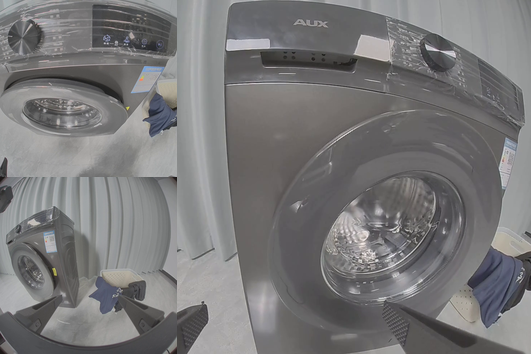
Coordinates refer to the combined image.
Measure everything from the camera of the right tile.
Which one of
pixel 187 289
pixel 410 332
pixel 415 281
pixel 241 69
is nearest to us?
pixel 410 332

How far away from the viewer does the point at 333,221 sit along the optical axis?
0.28m

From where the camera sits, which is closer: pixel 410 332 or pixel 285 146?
pixel 410 332

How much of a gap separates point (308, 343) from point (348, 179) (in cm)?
48.2

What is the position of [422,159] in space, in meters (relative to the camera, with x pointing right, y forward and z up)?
(0.108, 0.306, 0.028)

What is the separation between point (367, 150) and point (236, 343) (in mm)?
696

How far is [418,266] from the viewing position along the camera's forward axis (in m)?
0.44

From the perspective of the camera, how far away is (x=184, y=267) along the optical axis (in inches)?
23.30

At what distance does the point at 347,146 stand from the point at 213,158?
2.130 ft

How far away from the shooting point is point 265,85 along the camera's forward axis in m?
0.21

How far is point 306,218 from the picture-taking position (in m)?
0.26

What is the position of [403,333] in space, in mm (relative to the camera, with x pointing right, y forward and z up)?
(30, 76, -74)

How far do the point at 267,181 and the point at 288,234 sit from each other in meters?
0.09

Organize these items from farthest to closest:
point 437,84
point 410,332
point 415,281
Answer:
point 415,281 > point 437,84 > point 410,332

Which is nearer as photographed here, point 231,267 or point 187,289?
point 187,289

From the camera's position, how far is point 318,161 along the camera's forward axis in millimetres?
231

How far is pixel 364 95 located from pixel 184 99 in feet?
2.53

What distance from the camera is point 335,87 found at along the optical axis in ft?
0.79

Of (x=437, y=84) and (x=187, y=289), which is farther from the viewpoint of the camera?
(x=187, y=289)

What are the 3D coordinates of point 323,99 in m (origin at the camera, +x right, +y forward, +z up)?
(-0.035, 0.242, 0.102)

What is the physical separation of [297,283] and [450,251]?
34.4 cm

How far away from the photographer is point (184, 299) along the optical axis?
0.43 metres

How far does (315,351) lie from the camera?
1.357 ft
